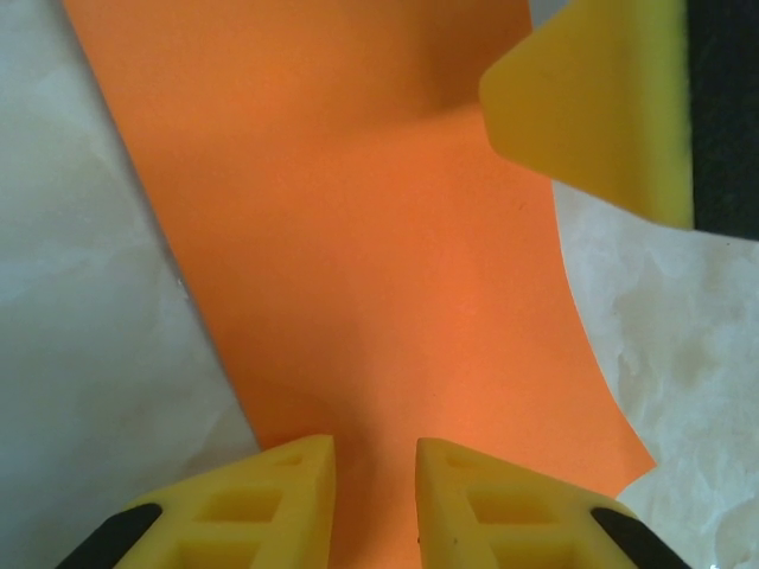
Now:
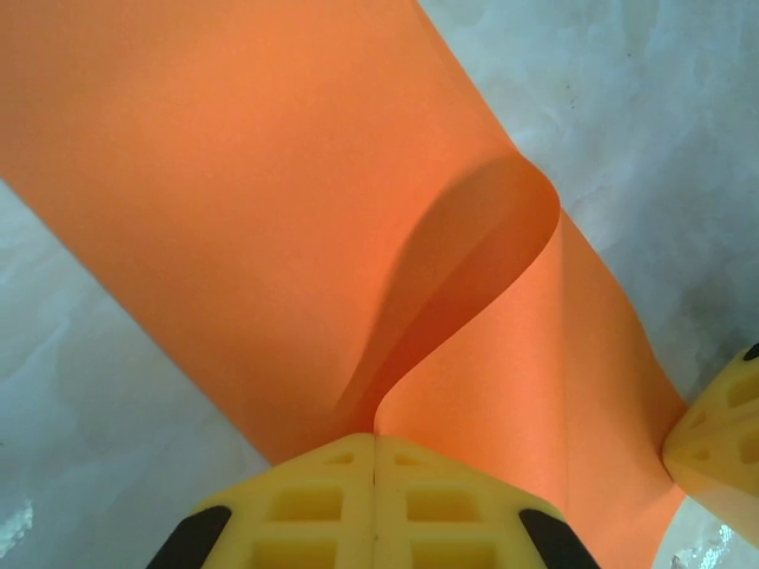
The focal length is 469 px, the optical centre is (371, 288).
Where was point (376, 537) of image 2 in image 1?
on the gripper
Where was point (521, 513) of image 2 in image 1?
on the gripper
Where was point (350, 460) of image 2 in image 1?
on the gripper
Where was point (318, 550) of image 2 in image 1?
on the gripper
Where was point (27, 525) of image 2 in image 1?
out of view
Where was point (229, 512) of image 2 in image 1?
on the gripper
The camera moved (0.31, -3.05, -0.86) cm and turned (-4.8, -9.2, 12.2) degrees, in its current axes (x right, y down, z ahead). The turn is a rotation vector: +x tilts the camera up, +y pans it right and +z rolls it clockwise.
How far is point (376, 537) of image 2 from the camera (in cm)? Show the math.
Same point in image 1: it moves with the camera, so can't triangulate
Estimated depth ≈ 5.7 cm
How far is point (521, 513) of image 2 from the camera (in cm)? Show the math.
Same point in image 1: it moves with the camera, so can't triangulate
Estimated depth ≈ 6.2 cm
